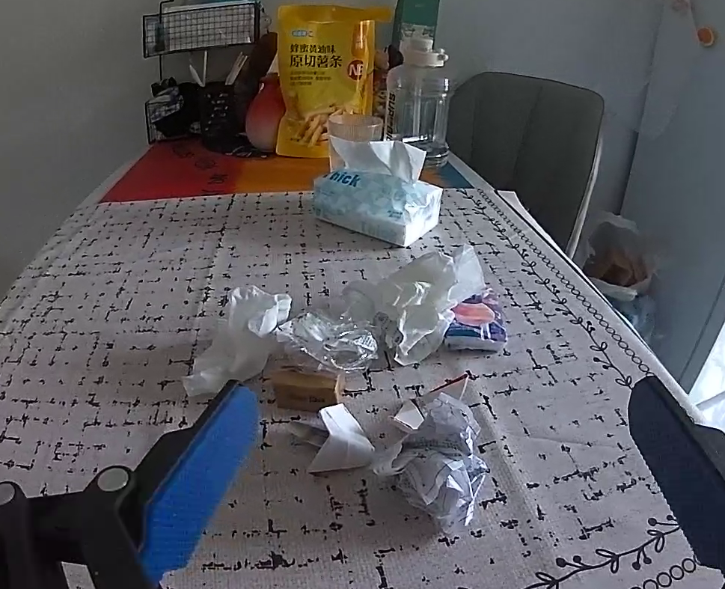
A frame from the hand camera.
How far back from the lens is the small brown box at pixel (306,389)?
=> 12.4 inches
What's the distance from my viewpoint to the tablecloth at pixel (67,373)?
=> 13.3 inches
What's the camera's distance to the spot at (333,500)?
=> 10.5 inches
